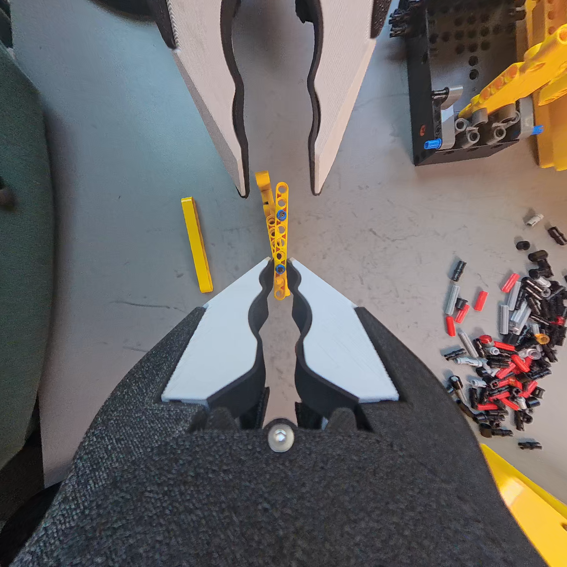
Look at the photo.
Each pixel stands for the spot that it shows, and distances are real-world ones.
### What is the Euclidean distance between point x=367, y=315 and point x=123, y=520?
My estimate is 3.3 in.

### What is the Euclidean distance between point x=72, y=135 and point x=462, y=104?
My estimate is 10.7 in.

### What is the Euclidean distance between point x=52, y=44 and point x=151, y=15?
My estimate is 2.9 in.

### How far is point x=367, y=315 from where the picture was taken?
3.6 in.

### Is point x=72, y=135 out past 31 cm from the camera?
No

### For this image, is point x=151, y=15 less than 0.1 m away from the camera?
No

